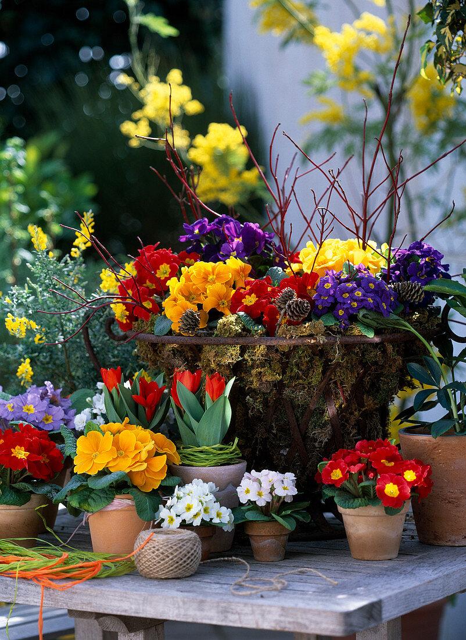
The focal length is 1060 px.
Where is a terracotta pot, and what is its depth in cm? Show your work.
Location: (222, 494)
Edge pixels: (209, 466), (230, 548)
Apparent size = √((230 − 209)² + (548 − 466)²) = 85 px
Physical size ≈ 12.0 cm
Depth = focal length × physical size ÷ apparent size = 1060 × 12.0 ÷ 85 = 149.6 cm
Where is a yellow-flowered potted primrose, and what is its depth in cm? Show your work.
Location: (117, 469)
Edge pixels: (57, 494), (179, 460)
Apparent size = √((179 − 57)² + (494 − 460)²) = 127 px
Physical size ≈ 17.4 cm
Depth = focal length × physical size ÷ apparent size = 1060 × 17.4 ÷ 127 = 145.2 cm
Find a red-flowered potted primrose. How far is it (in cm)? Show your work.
Location: (373, 494)
Edge pixels: (369, 441), (378, 558)
Apparent size = √((378 − 369)² + (558 − 441)²) = 117 px
Physical size ≈ 16.2 cm
Depth = focal length × physical size ÷ apparent size = 1060 × 16.2 ÷ 117 = 146.8 cm
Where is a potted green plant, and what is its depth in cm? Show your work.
Location: (207, 439)
Edge pixels: (194, 372), (229, 548)
Apparent size = √((229 − 194)² + (548 − 372)²) = 179 px
Physical size ≈ 25.6 cm
Depth = focal length × physical size ÷ apparent size = 1060 × 25.6 ÷ 179 = 151.6 cm
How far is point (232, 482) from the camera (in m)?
1.510
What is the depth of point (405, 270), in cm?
163.2
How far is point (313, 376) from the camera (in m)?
1.535
